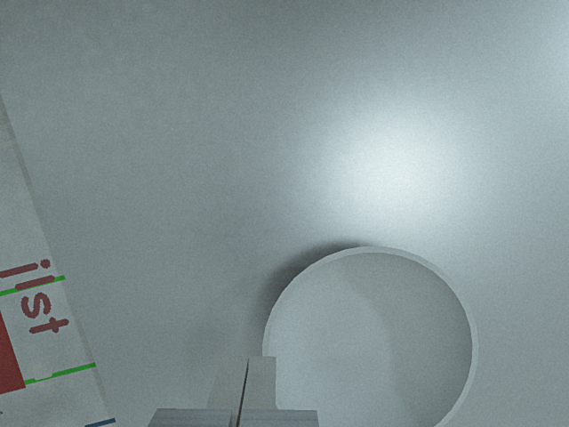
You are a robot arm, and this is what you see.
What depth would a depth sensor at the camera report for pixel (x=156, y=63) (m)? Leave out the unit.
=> 0.201
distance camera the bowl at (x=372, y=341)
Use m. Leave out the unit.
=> 0.213
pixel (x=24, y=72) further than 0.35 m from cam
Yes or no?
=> no
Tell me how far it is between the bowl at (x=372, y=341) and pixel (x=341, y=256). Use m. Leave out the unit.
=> 0.058
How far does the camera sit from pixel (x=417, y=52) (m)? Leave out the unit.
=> 0.204
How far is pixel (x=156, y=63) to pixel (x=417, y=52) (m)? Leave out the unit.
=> 0.133
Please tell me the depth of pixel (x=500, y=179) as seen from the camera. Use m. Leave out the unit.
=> 0.210
